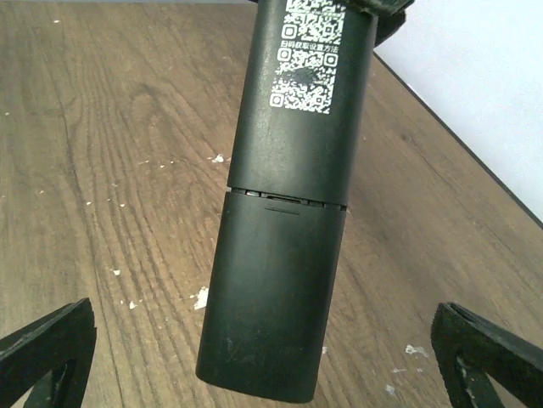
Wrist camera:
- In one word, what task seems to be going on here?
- Grasping
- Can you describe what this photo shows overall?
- A dark handheld device that looks like the back of a remote control is held above a brown wood-grain surface, with printed QR codes near its upper end. Small white flakes are scattered on the surface, and black gripper fingers show at the lower left and right edges. A pale area fills the upper right corner.
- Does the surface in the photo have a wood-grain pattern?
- Yes, it has a brown wood-grain pattern.
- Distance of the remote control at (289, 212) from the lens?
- I'd estimate 4 inches.
